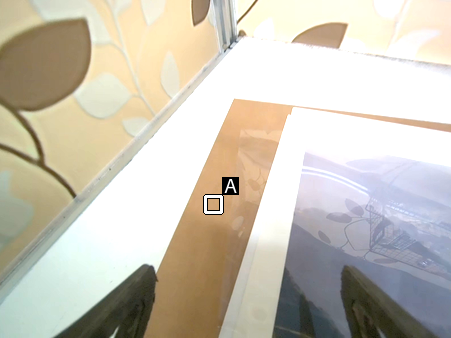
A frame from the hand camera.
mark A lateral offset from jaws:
33 mm to the left
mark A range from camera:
186 mm
